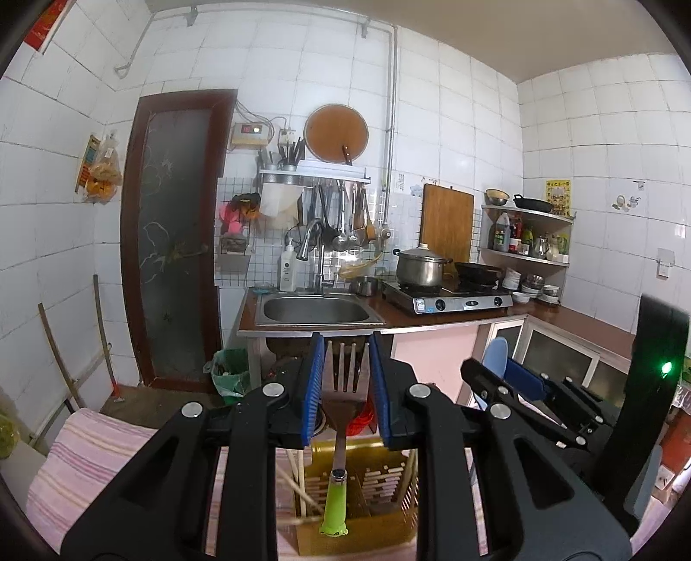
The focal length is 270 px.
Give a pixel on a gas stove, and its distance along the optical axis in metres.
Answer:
[449,297], 1.222 metres

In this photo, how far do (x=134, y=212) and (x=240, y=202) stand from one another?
0.695 m

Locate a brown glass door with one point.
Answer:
[177, 242]

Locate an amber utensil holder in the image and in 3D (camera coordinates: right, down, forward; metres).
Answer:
[357,487], at (0.015, 0.262, 0.251)

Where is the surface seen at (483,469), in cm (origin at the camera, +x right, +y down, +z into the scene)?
(3.9, 5.5, 5.3)

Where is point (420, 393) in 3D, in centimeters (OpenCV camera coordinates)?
(2.4, 3.7, 7.5)

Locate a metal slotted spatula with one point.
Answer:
[345, 371]

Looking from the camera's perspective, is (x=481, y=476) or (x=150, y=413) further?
(x=150, y=413)

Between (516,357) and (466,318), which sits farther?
(516,357)

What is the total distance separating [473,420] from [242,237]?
132.3 cm

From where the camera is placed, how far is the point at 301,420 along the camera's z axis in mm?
70

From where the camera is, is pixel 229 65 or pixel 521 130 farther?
pixel 521 130

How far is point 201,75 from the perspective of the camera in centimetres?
107.2

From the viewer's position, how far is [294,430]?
0.216 feet

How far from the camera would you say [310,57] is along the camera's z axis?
4.006 ft

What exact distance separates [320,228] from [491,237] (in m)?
1.270

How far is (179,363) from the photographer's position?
55.52 inches

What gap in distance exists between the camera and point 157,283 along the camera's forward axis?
1.286 m

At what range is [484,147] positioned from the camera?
1.669 meters

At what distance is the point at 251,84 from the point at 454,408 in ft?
5.533

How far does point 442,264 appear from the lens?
1245 mm

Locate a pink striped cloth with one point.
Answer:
(85, 466)

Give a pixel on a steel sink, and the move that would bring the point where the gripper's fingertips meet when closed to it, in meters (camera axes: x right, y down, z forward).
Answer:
(317,309), offset (-0.126, 0.121, 1.061)
